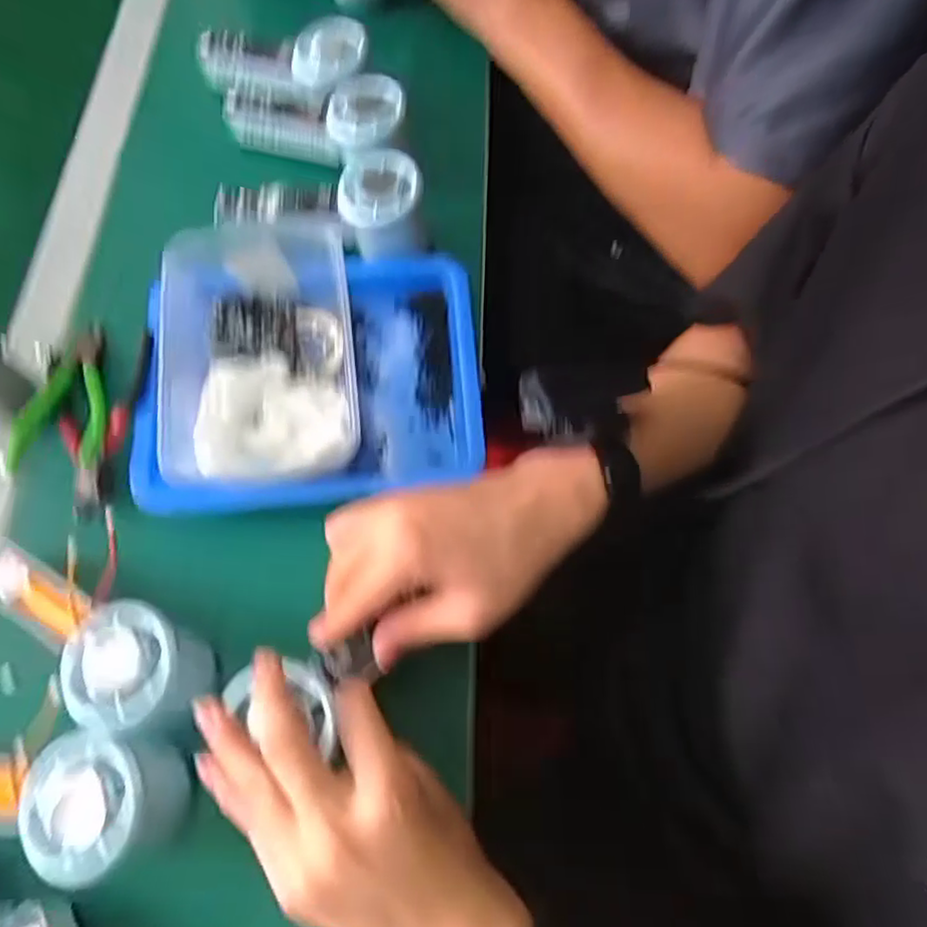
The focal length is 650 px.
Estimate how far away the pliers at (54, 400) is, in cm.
43.1
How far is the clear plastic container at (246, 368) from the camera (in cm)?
42.5
